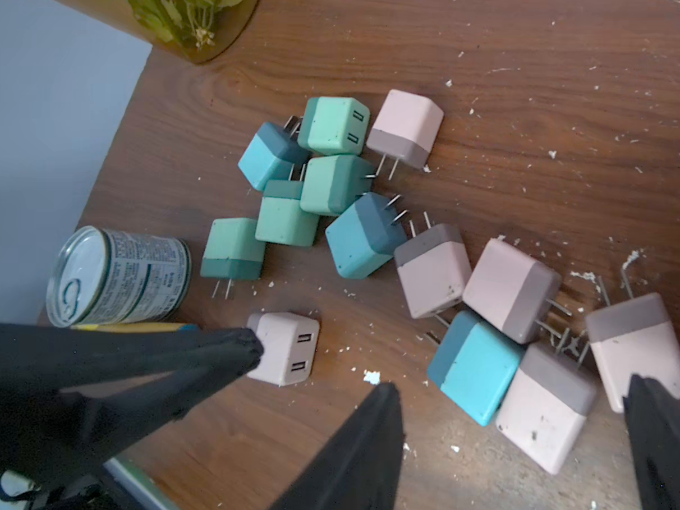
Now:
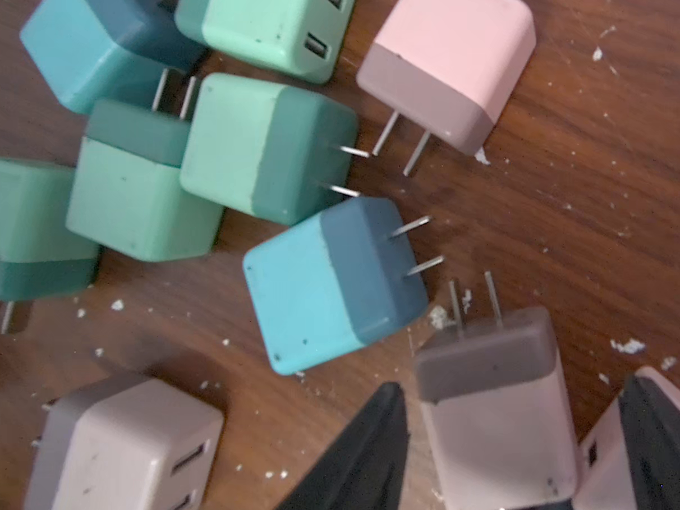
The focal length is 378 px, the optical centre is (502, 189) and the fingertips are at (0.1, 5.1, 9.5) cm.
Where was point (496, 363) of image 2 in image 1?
[424, 241]
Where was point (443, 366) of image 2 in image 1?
[405, 249]
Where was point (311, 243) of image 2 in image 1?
[351, 215]
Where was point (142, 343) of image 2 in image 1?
[282, 300]
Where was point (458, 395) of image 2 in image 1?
[411, 260]
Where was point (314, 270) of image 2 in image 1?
[352, 224]
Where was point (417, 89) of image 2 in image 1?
[389, 142]
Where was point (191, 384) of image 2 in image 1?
[304, 313]
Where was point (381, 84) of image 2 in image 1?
[375, 143]
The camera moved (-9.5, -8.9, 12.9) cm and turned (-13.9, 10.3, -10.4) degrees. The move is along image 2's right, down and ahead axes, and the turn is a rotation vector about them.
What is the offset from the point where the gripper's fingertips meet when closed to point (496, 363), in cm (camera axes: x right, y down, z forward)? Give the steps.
Same point in image 1: (424, 241)
Lens distortion: small
Without the rotation = (424, 241) rotated by (13.9, -10.3, 10.4) degrees = (349, 127)
Parallax in y = 127 − 363 = -236 px
Pixels from centre = 127 − 189 = -62 px
Depth = (focal length × move down − pixels from centre × move ahead) / parallax = (378 × (-8.9) − (-62) × 12.9) / (-236) = (-3364.2 − (-799.8)) / (-236) = -2564.4 / (-236) = 10.9 cm
Right of the camera ≈ -0.2 cm
Down from the camera ≈ 4.6 cm
Offset = (right, down, depth) − fingertips = (-0.2, 4.6, 10.9) − (0.1, 5.1, 9.5) = (-0.3, -0.5, 1.4) cm
Would the fingertips close on that exact spot? maybe
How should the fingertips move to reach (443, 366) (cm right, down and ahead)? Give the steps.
Same point in image 1: (405, 249)
Lens distortion: small
Without the rotation = (405, 249) rotated by (13.9, -10.3, 10.4) degrees = (327, 132)
Parallax in y = 132 − 366 = -234 px
Pixels from centre = 132 − 189 = -57 px
Depth = (focal length × move down − pixels from centre × move ahead) / parallax = (378 × (-8.9) − (-57) × 12.9) / (-234) = (-3364.2 − (-735.3)) / (-234) = -2628.9 / (-234) = 11.2 cm
Right of the camera ≈ -1.8 cm
Down from the camera ≈ 4.9 cm
Offset = (right, down, depth) − fingertips = (-1.8, 4.9, 11.2) − (0.1, 5.1, 9.5) = (-1.9, -0.2, 1.7) cm
Would the fingertips close on that exact spot? no
